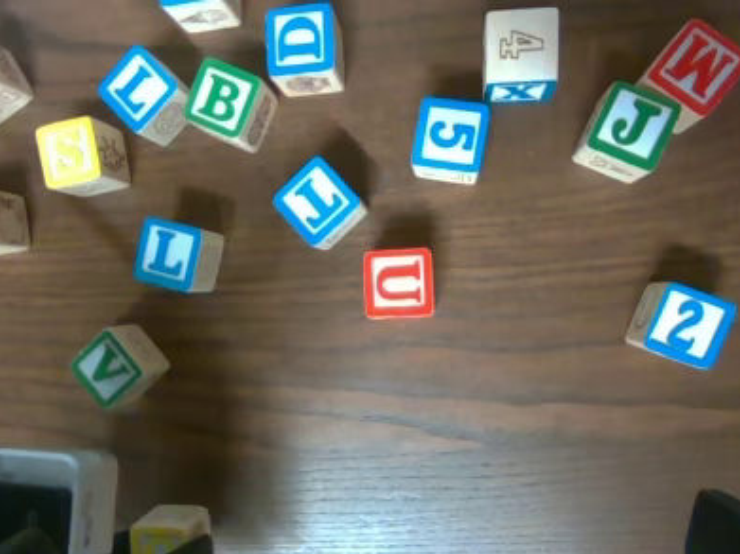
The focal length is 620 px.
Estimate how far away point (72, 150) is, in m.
0.29
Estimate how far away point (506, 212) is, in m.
0.29
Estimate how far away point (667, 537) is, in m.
0.29
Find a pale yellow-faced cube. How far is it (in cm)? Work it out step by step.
Pixel: (84, 159)
Opposite edges: (41, 165), (123, 149)
Size in the image = √((123 - 41)² + (165 - 149)²) = 84 px
Actual size ≈ 3.9 cm
Distance = focal length · actual size / size in the image = 620 · 3.9 / 84 = 28.8 cm
